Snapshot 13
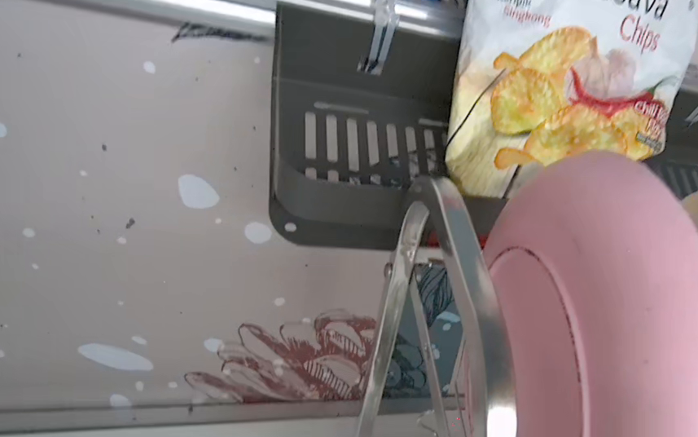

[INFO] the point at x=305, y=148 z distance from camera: 15.1 in
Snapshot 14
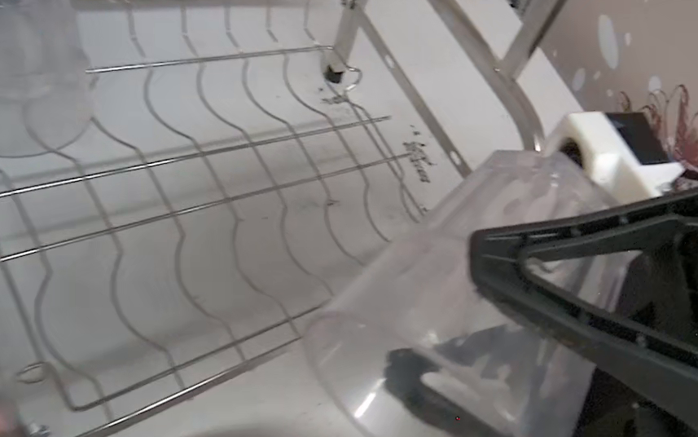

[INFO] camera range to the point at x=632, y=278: 6.4 in
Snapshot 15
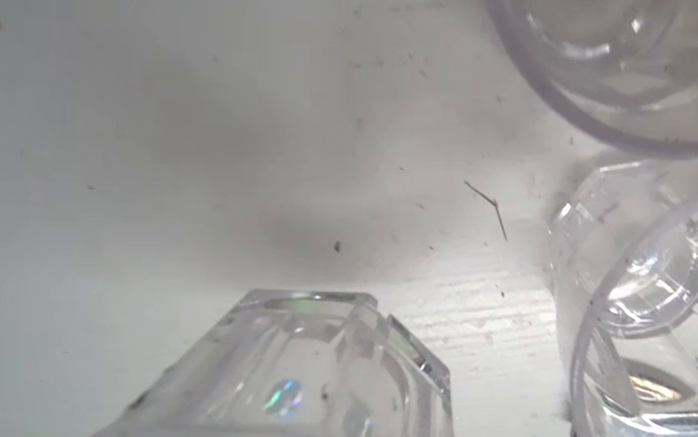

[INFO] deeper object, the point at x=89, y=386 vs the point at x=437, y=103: the point at x=89, y=386
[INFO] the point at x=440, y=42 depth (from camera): 7.4 in
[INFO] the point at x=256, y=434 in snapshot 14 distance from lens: 13.7 in
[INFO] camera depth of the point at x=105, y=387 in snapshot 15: 9.4 in
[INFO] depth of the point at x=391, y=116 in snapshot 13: 16.2 in
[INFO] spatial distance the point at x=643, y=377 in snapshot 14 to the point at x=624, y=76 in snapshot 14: 26.3 in
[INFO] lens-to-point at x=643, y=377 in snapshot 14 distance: 5.2 in
